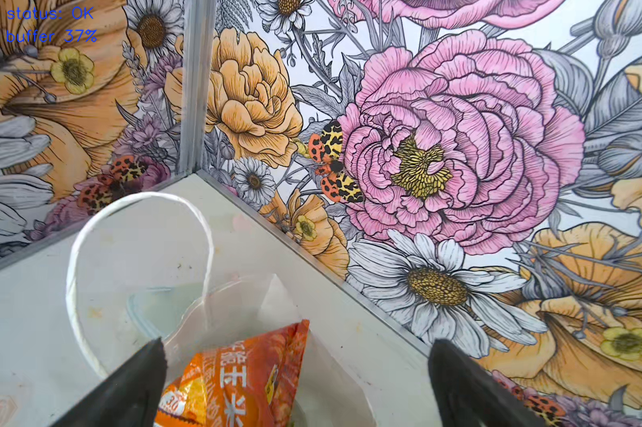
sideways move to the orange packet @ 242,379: 0.036 m left
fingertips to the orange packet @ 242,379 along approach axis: 0.049 m
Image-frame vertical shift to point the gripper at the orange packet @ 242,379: Down
